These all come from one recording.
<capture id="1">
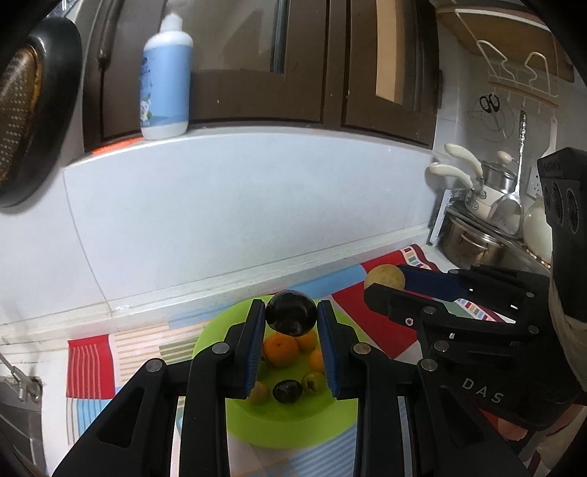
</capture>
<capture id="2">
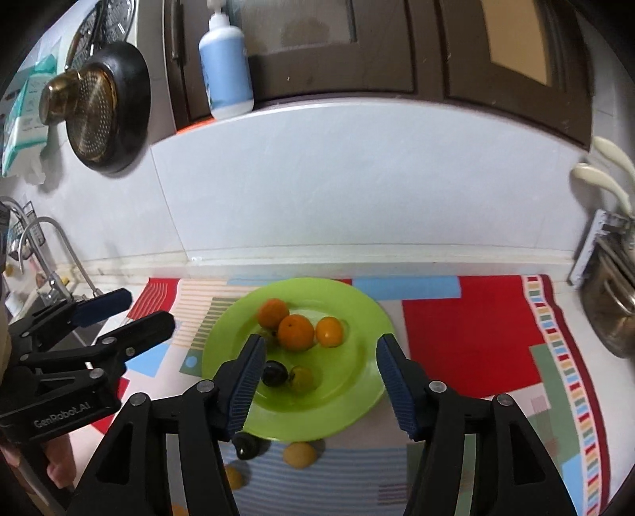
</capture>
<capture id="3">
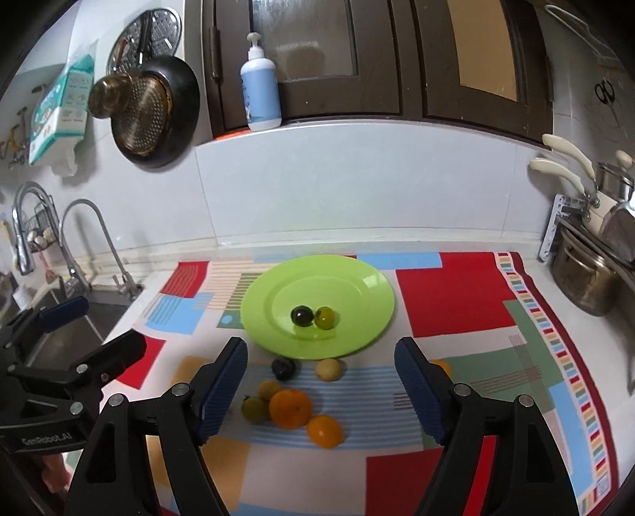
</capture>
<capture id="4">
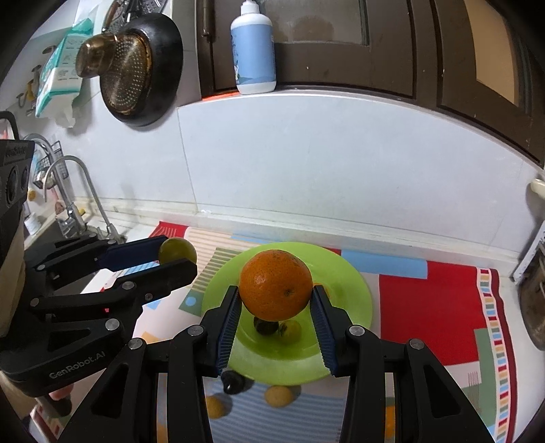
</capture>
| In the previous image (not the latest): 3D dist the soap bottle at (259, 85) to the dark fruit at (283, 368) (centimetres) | 40.8 |
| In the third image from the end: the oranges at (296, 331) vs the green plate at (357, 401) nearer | green plate |
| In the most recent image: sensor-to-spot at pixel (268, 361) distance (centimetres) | 19.8 |
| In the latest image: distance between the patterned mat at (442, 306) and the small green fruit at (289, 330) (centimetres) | 24.1 |
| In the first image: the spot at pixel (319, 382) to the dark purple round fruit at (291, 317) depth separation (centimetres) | 9.0 |
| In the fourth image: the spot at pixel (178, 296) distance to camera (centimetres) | 28.3 |
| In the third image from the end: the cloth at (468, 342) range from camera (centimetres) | 25.0 |
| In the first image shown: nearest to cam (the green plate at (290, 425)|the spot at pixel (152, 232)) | green plate at (290, 425) |
